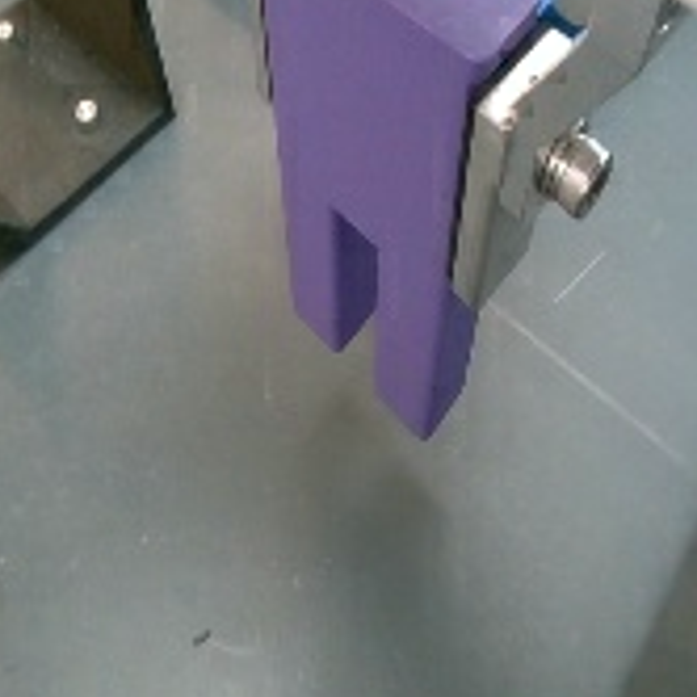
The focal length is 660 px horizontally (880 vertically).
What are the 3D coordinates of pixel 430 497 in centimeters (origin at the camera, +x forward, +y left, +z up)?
(21.9, -2.7, -3.6)

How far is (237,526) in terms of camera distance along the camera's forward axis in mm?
218

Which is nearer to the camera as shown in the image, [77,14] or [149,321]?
[149,321]

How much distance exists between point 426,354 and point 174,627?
10.7cm

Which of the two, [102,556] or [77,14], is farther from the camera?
[77,14]

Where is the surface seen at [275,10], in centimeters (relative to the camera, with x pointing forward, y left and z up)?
(13.3, 1.5, 5.3)

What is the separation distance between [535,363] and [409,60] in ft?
0.473

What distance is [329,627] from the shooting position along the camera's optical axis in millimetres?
203

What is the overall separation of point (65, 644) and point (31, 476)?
0.048m

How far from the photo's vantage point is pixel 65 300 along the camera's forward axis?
26.3cm

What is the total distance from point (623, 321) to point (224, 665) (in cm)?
16.6

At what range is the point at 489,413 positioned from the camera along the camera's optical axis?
0.230 meters

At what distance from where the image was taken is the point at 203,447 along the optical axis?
0.759ft

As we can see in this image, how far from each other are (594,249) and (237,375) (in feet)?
0.473

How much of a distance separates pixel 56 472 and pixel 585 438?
18.3 cm

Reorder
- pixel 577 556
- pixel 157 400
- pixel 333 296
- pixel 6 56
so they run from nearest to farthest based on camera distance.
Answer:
pixel 333 296, pixel 577 556, pixel 157 400, pixel 6 56

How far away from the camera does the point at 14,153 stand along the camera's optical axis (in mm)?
292

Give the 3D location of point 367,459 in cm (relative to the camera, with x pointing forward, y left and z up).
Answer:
(22.6, -0.7, -2.8)

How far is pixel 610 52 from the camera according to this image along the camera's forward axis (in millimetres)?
91

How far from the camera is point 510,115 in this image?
10.2cm

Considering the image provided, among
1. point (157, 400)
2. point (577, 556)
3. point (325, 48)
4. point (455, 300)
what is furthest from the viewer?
point (157, 400)

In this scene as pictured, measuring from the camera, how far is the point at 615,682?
19.2cm
